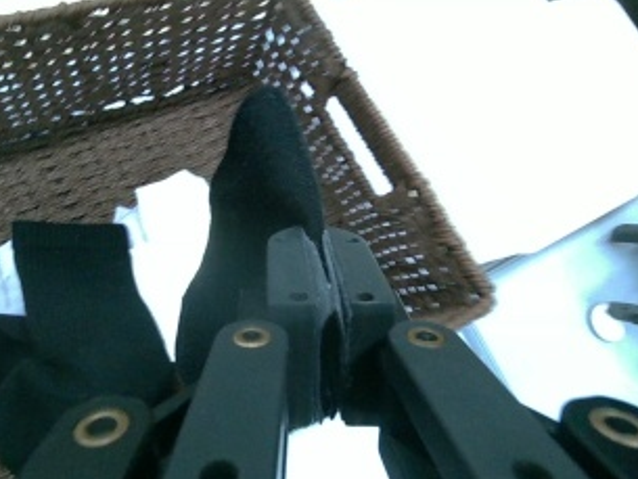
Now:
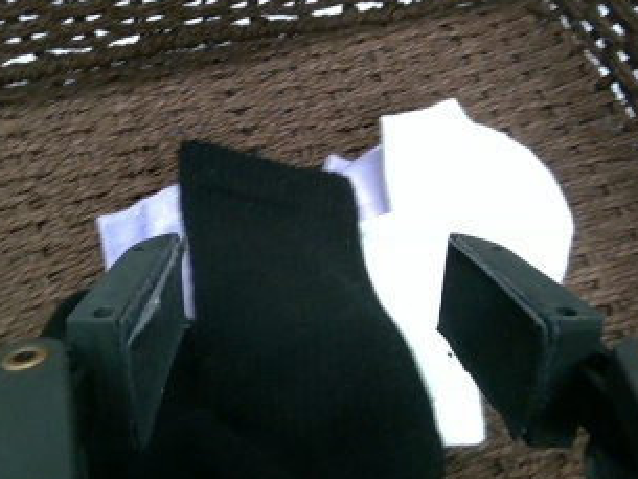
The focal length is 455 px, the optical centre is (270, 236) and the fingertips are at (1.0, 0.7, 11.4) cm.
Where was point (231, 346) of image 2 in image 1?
[53, 328]
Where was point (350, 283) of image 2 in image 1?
[122, 286]
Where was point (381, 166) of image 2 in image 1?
[139, 217]
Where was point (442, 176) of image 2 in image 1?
[177, 219]
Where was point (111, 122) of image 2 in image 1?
out of view
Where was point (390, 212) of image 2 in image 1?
[147, 242]
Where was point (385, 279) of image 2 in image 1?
[148, 280]
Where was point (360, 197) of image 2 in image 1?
[132, 234]
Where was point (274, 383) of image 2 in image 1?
[78, 343]
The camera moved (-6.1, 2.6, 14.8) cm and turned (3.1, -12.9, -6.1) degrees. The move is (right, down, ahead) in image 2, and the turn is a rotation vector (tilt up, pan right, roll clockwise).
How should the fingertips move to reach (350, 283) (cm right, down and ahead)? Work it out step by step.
In image 1: (122, 286)
Lens distortion: small
With the camera's turn undone = (122, 286) rotated by (-3.1, 12.9, 6.1) degrees = (223, 298)
Parallax in x = 223 − 350 = -127 px
Pixels from centre = 223 − 270 = -47 px
Depth = (focal length × move right − pixels from centre × move ahead) / parallax = (455 × (-6.1) − (-47) × 14.8) / (-127) = (-2775.5 − (-695.6)) / (-127) = -2079.9 / (-127) = 16.4 cm
Right of the camera = (x − centre x) × depth / focal length = (350 − 270) × 16.4 / 455 = 2.9 cm
Down from the camera = (y − centre y) × depth / focal length = (283 − 236) × 16.4 / 455 = 1.7 cm
Offset = (right, down, depth) − fingertips = (2.9, 1.7, 16.4) − (1.0, 0.7, 11.4) = (1.9, 1.0, 5.0) cm
Is that point where the fingertips would close? no
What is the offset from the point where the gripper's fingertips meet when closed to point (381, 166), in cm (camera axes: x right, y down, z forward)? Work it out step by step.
In image 1: (139, 217)
Lens distortion: small
With the camera's turn undone = (139, 217) rotated by (-3.1, 12.9, 6.1) degrees = (246, 234)
Parallax in x = 246 − 381 = -135 px
Pixels from centre = 246 − 270 = -24 px
Depth = (focal length × move right − pixels from centre × move ahead) / parallax = (455 × (-6.1) − (-24) × 14.8) / (-135) = (-2775.5 − (-355.2)) / (-135) = -2420.3 / (-135) = 17.9 cm
Right of the camera = (x − centre x) × depth / focal length = (381 − 270) × 17.9 / 455 = 4.4 cm
Down from the camera = (y − centre y) × depth / focal length = (166 − 236) × 17.9 / 455 = -2.8 cm
Offset = (right, down, depth) − fingertips = (4.4, -2.8, 17.9) − (1.0, 0.7, 11.4) = (3.4, -3.5, 6.5) cm
Is that point where the fingertips would close? no
